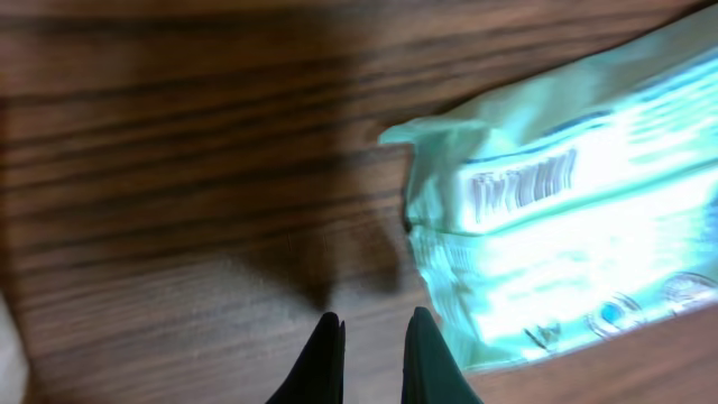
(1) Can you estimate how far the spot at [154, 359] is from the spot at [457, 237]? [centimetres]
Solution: 8.3
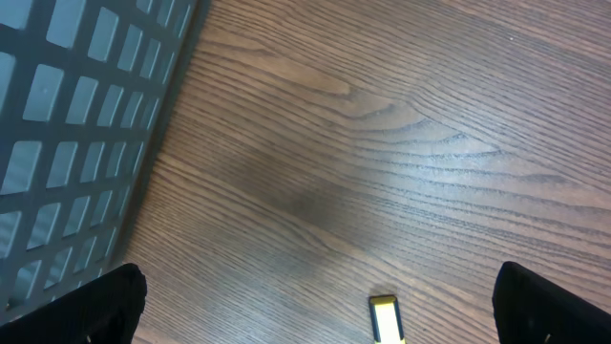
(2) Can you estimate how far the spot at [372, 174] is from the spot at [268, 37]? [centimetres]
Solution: 14.8
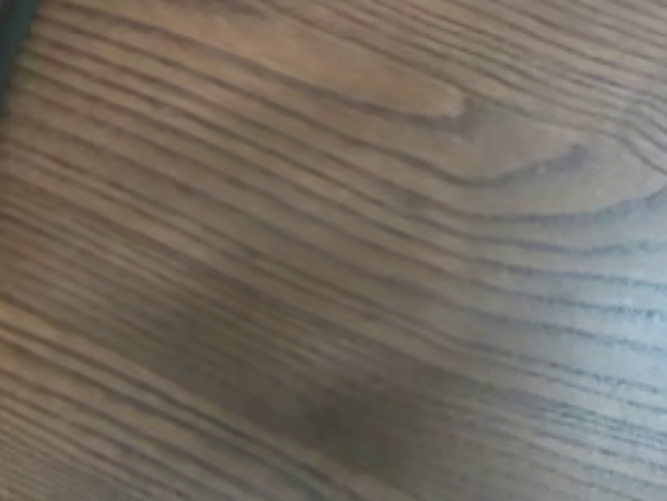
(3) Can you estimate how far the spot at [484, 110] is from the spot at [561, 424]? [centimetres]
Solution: 10.2
